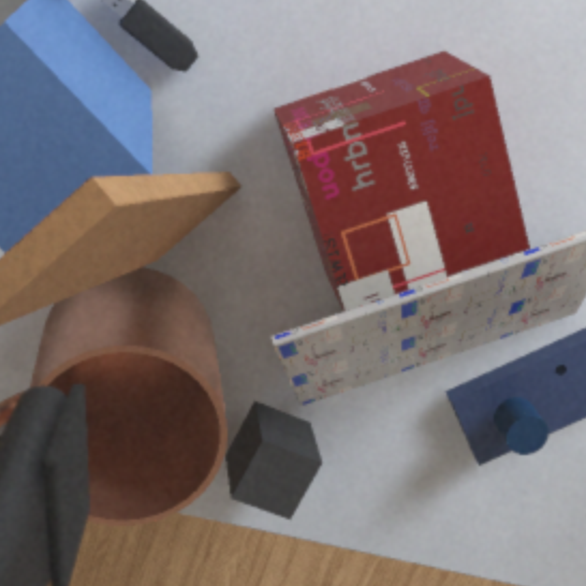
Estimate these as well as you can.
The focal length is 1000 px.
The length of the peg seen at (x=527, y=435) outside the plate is 2 cm.
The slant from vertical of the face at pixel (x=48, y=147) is 90°.
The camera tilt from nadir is 24°.
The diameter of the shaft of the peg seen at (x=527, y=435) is 2 cm.
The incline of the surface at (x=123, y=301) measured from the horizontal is 90°.
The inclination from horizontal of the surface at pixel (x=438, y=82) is 89°.
